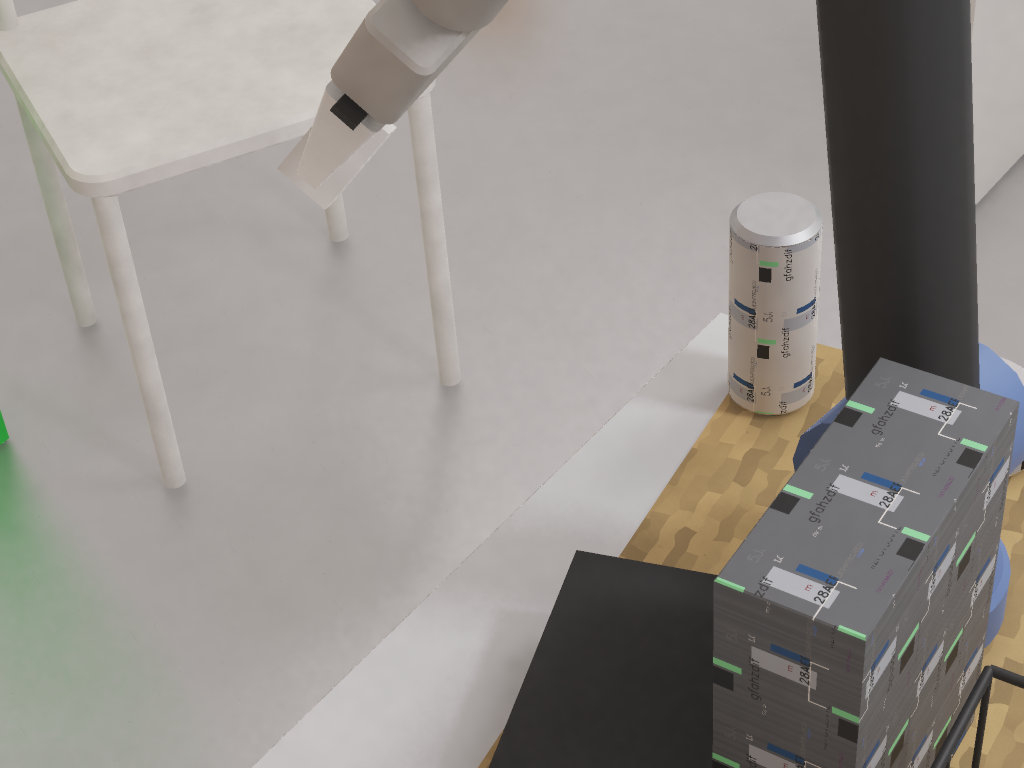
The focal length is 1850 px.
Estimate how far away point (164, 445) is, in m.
2.240
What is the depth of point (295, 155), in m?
1.151
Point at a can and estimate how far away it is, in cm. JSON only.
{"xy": [773, 302], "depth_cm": 106.8}
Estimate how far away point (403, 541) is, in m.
2.187
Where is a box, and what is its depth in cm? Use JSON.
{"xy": [866, 583], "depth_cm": 72.5}
